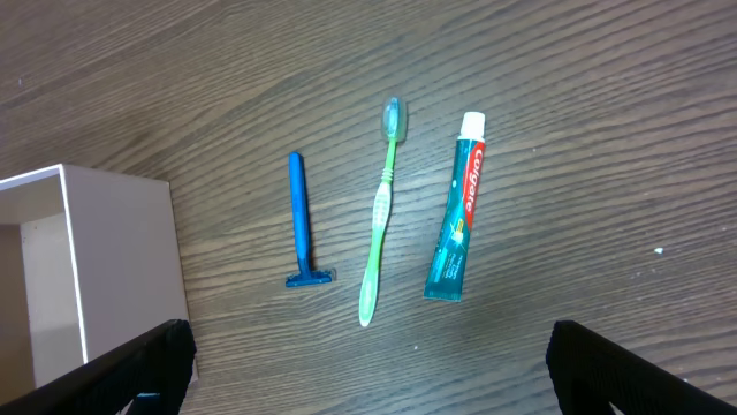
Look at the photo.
- Coming at the toothpaste tube from the side opposite the gripper: is that from the right or left in the image?
- right
- In the camera view, is neither 'the gripper is left of the toothpaste tube' nor 'the toothpaste tube is right of the gripper' false?
- yes
